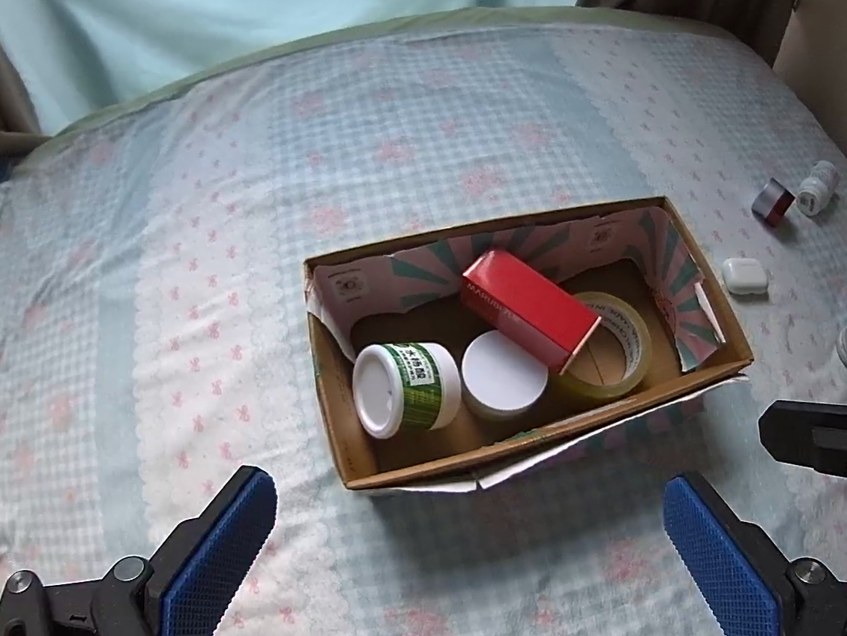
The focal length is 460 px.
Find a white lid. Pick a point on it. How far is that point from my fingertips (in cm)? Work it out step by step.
Where the fingertips would meet: at (470, 462), depth ≈ 13.1 cm
White lid: at (502, 378), depth ≈ 36.2 cm
Forward = object depth - fingertip depth = 36.2 - 13.1 = 23.1 cm
Right of the fingertips ≈ 2.4 cm
Down from the fingertips ≈ -0.7 cm
Total distance = √(forward² + right² + down²) = √(23.1² + 2.4² + (-0.7)²) = 23.2 cm
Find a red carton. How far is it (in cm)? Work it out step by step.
Position in the image: (502, 289)
Opposite edges: (469, 266), (582, 347)
Apparent span = √((582 - 469)² + (347 - 266)²) = 139 px
Real span ≈ 10.5 cm
Distance = focal length × real span / apparent span = 460 × 10.5 / 139 = 34.7 cm
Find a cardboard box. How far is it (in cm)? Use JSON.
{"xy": [394, 289], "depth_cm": 38.2}
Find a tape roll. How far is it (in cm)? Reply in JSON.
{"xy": [623, 324], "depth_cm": 40.3}
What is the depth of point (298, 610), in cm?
31.5
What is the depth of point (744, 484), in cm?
37.1
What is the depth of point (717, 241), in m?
0.482
